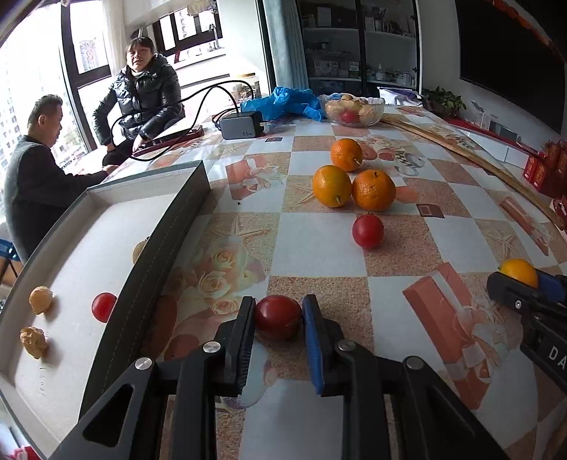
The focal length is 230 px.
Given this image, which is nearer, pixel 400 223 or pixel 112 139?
pixel 400 223

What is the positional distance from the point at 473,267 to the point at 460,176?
0.162 metres

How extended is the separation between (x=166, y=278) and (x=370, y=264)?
145 millimetres

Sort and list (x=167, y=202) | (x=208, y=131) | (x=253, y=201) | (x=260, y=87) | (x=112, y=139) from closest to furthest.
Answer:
(x=253, y=201) < (x=167, y=202) < (x=208, y=131) < (x=112, y=139) < (x=260, y=87)

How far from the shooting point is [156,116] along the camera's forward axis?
1.043 m

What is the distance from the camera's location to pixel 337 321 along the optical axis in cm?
11.7

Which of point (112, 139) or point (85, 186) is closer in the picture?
point (85, 186)

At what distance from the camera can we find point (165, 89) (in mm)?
1015

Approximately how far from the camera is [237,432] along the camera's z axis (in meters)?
0.074

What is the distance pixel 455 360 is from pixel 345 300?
8.0 cm

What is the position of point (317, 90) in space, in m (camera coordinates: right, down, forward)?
(0.274, -1.115, 1.568)

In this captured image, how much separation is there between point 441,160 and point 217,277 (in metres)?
0.320

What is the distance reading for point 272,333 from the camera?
103 mm

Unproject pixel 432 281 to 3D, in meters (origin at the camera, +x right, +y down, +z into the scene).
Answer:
(0.101, 0.032, 0.127)

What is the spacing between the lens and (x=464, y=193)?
0.198 m

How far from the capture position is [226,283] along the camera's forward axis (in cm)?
14.3

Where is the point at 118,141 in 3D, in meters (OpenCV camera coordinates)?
(-1.108, -0.627, 1.166)

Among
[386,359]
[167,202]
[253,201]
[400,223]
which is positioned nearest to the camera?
[386,359]

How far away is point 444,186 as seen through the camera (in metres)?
0.209

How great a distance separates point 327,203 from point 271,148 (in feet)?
0.538

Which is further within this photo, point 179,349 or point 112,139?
point 112,139

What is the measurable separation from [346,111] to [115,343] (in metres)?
0.418

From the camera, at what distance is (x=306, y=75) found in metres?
1.375
